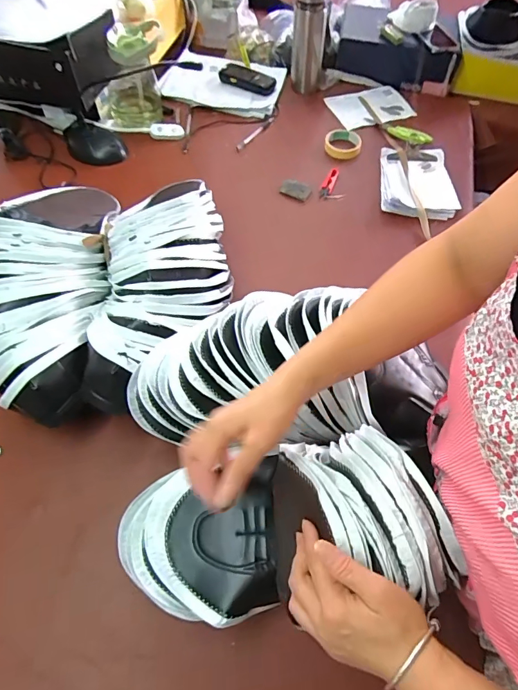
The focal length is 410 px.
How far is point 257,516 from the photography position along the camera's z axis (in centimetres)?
47.5

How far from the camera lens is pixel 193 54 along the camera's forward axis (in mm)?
1183

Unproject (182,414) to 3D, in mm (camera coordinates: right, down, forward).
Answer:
(-95, 89, 524)

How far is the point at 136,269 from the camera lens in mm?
633

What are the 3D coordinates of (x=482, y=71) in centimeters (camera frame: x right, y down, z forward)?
(56.3, -68.1, 105.5)

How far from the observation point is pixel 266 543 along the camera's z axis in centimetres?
46.1

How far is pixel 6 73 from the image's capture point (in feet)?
3.13

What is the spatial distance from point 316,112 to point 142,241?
68.2 centimetres

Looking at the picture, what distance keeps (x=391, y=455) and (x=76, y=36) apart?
1019 mm

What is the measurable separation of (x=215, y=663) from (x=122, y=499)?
24.0 centimetres

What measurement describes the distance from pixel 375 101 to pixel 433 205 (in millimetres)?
411

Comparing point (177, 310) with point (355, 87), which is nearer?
point (177, 310)

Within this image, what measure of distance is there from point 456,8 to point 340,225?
4.611 ft

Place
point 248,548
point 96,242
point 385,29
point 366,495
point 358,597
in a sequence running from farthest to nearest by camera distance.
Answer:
point 385,29, point 96,242, point 248,548, point 366,495, point 358,597

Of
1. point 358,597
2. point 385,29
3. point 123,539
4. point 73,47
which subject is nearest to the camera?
point 358,597

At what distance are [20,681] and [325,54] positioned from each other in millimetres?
1355

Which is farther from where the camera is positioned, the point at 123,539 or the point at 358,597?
the point at 123,539

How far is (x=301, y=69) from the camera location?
3.493 feet

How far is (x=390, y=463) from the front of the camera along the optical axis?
1.256ft

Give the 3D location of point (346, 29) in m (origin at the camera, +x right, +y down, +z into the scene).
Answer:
(0.218, -0.773, 1.068)

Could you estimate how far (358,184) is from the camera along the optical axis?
3.074 ft

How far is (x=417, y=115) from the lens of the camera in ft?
3.44

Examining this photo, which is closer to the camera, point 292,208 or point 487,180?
point 292,208
